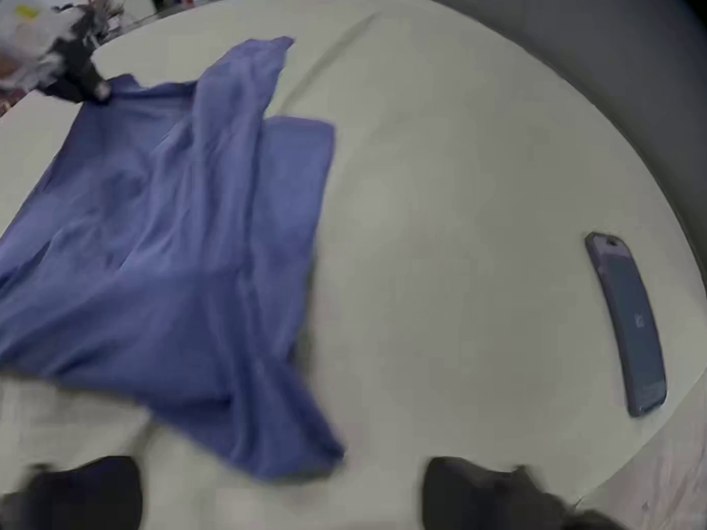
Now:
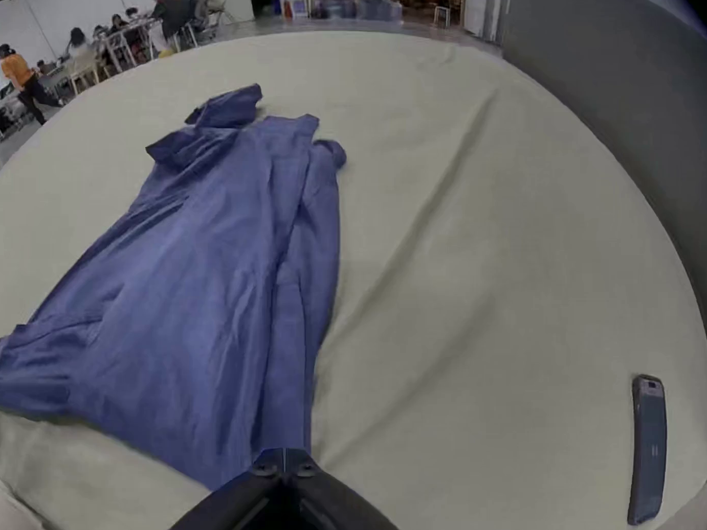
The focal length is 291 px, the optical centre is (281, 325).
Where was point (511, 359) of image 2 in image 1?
[387, 240]
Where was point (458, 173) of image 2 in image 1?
[308, 79]
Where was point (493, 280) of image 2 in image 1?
[350, 163]
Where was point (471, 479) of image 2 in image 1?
[358, 403]
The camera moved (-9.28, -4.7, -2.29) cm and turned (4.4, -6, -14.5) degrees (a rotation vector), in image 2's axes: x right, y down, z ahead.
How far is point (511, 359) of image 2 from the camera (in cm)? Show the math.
Match in image 1: (387, 240)
Lens distortion: too large to triangulate
Depth by eye: about 18.5 cm
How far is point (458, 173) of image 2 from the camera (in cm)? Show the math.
Match in image 1: (308, 79)
Lens distortion: too large to triangulate
Depth by eye: about 27.5 cm
